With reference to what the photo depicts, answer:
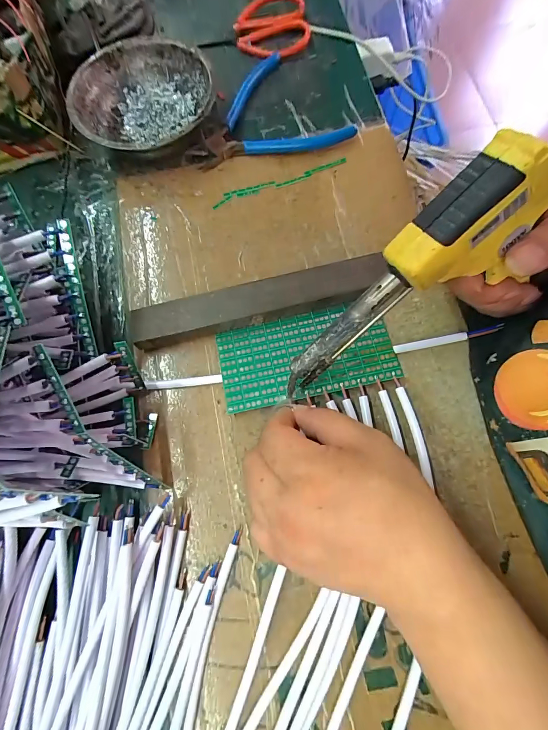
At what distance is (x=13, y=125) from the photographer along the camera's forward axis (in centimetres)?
28.9

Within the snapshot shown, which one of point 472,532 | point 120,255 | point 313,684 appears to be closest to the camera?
point 313,684

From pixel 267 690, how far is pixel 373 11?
2.681 feet

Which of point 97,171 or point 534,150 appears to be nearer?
point 534,150

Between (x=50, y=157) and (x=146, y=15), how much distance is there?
0.194m

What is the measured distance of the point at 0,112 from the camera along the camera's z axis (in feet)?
0.902

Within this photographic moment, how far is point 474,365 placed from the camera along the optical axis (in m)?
0.247

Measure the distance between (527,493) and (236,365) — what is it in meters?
0.214

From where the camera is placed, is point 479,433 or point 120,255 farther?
point 120,255

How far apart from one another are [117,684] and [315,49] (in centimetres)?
55.5

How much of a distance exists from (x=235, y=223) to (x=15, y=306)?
179 mm

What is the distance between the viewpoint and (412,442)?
240mm

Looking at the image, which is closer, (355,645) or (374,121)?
(355,645)

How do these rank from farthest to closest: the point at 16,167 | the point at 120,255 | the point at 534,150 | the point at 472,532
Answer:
the point at 16,167
the point at 120,255
the point at 472,532
the point at 534,150

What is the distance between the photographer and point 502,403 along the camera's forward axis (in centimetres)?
22.1

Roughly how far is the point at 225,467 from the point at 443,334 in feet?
0.630

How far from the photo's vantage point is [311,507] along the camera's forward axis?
0.159m

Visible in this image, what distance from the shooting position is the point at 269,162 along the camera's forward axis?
1.033 feet

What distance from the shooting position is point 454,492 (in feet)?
0.760

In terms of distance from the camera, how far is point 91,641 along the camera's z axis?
0.666 ft

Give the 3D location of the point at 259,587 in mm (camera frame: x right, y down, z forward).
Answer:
(-10, 145, 221)

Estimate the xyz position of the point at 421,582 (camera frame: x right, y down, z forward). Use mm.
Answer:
(68, 101, 156)

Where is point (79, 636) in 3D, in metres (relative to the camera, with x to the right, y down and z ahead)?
(-0.120, 0.167, 0.208)
